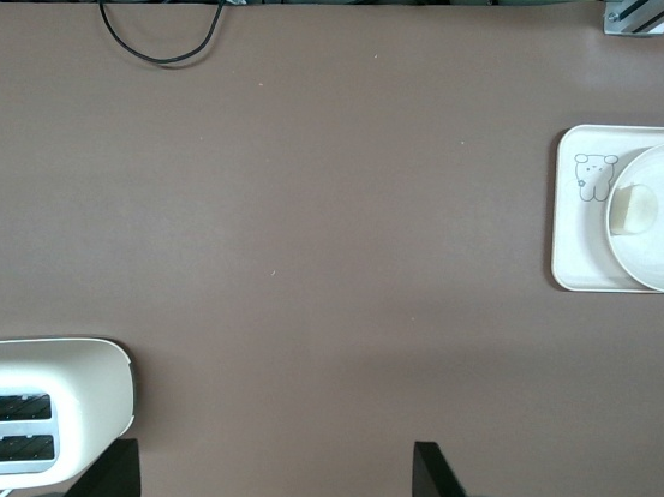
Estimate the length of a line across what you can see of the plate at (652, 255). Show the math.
Actual span ≈ 18.1 cm
Edges: (645, 151), (645, 285)
Apparent span = 285 - 151 = 134 px
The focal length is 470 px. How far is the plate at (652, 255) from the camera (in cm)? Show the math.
Depth = focal length · actual span / apparent span = 470 · 18.1 / 134 = 63.5 cm
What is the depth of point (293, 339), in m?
0.63
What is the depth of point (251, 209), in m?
0.62
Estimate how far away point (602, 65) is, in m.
0.62
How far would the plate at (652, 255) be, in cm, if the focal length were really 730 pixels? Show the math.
Depth = focal length · actual span / apparent span = 730 · 18.1 / 134 = 98.6 cm
